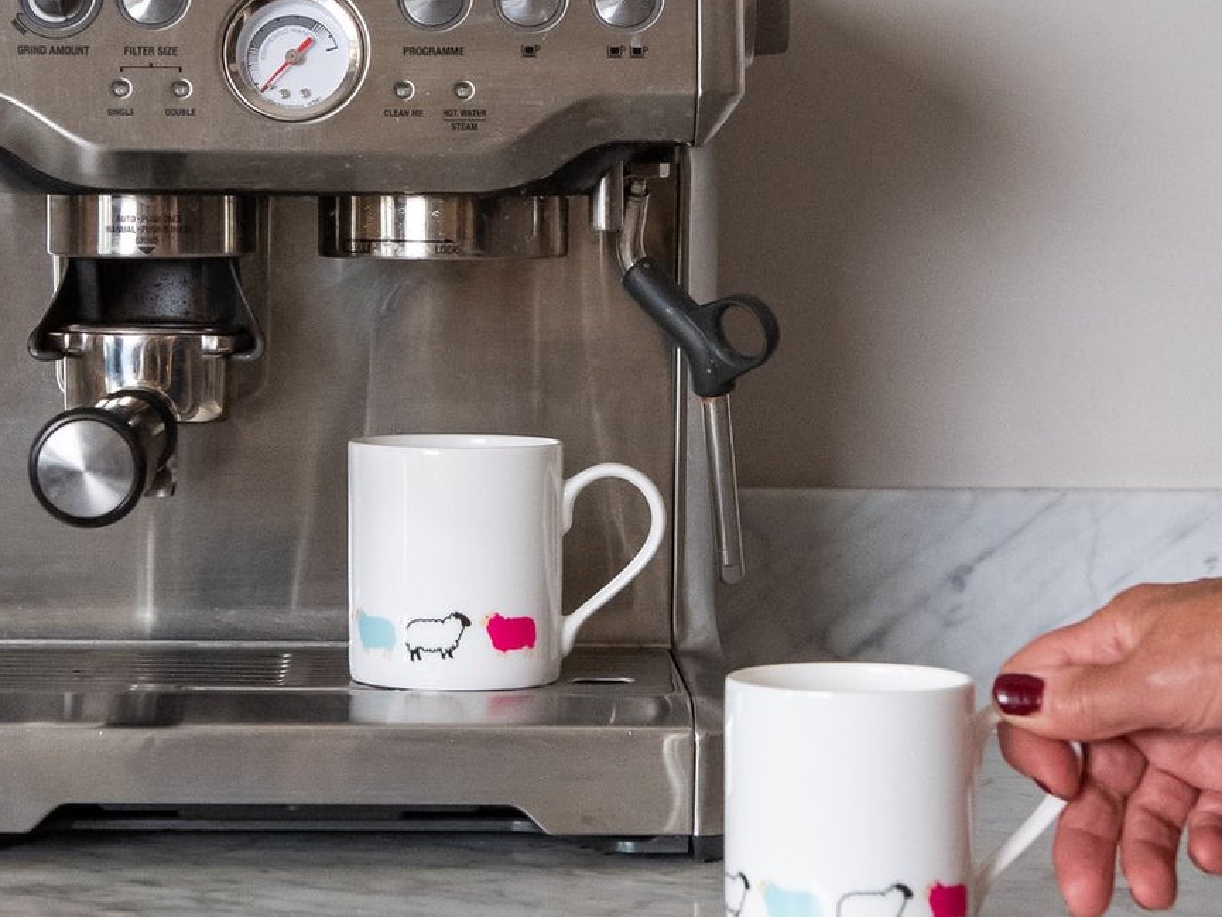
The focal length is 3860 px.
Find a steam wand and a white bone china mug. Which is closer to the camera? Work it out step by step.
Steam wand: at (700, 359), depth ~ 132.9 cm
White bone china mug: at (855, 815), depth ~ 117.4 cm
Compare the depths: 117.4 < 132.9
Closer: white bone china mug
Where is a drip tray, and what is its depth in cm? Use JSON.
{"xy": [284, 745], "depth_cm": 129.7}
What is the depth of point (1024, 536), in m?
1.639
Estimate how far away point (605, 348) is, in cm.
144.1
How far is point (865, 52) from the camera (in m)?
1.627
